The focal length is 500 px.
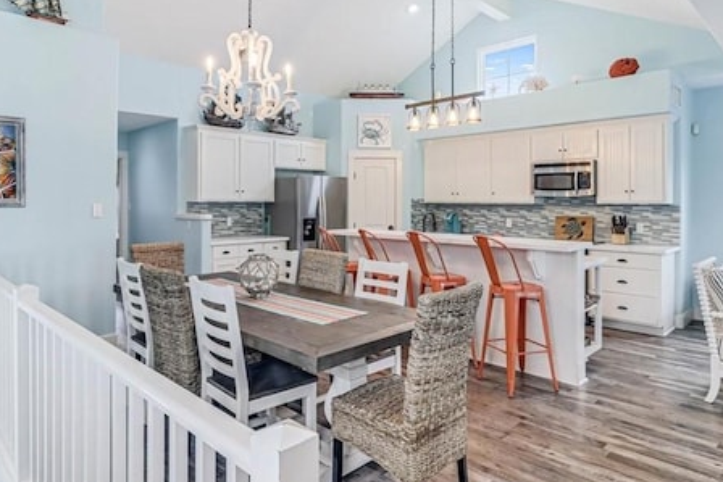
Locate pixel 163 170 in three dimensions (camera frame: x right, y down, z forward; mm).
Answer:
(-2473, -897, 6093)

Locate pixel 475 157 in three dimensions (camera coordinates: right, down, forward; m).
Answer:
(1.48, -1.11, 6.46)

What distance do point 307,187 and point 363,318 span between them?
13.0ft

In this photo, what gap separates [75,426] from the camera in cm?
164

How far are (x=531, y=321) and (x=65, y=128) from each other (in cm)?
383

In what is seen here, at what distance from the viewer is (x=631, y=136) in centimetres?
522

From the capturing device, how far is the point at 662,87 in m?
4.86

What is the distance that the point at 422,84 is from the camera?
24.3 feet

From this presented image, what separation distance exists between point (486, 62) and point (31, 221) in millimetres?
5756

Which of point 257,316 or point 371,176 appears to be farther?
point 371,176

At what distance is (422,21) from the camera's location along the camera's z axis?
6.55 metres

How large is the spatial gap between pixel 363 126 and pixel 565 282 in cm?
407

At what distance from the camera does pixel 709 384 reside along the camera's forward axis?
3.78 m

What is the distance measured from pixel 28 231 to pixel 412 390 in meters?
3.10

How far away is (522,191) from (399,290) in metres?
3.57

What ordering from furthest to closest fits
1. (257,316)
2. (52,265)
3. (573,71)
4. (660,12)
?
(573,71), (660,12), (52,265), (257,316)

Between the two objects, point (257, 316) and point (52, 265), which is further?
point (52, 265)

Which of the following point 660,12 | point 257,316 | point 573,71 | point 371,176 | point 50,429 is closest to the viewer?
point 50,429

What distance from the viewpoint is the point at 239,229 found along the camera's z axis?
653 centimetres

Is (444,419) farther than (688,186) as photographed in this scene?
No

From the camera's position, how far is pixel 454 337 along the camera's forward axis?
6.68 ft

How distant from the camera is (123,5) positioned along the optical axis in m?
4.60

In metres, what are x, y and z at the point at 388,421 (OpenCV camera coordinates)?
(0.11, 0.73, 2.09)
